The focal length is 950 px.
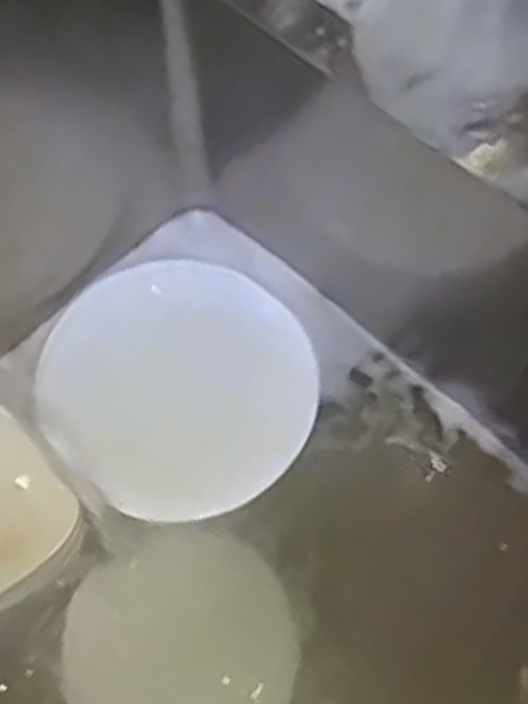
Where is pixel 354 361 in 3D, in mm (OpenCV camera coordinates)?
(75, 9, 796)

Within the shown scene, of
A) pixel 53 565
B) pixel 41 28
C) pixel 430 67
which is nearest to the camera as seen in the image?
pixel 430 67

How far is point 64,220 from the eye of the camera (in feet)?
2.728

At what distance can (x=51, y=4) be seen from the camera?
770mm

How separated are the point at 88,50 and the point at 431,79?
12.10 inches

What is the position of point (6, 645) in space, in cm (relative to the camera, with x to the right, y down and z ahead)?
(-19.2, 21.8, 68.0)

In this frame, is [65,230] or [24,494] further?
[65,230]

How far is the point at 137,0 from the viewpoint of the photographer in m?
0.772

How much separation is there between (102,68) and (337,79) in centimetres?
25.1

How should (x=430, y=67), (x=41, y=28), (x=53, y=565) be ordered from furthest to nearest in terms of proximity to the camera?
(x=41, y=28)
(x=53, y=565)
(x=430, y=67)

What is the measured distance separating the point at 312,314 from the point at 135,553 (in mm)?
260

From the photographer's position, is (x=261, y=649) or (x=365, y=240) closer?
(x=261, y=649)

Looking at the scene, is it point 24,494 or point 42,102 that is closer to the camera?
point 24,494

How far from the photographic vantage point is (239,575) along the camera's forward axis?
69.7 cm

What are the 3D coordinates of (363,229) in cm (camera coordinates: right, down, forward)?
(7.6, -9.2, 75.3)

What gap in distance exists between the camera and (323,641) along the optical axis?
0.697m

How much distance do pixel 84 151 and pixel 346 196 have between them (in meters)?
0.242

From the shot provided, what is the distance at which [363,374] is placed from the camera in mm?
789

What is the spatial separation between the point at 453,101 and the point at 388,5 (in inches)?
3.15

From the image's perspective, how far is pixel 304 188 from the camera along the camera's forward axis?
760 millimetres

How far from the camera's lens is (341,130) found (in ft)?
2.205

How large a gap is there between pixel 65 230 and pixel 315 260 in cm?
21.6

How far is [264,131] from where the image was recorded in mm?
732
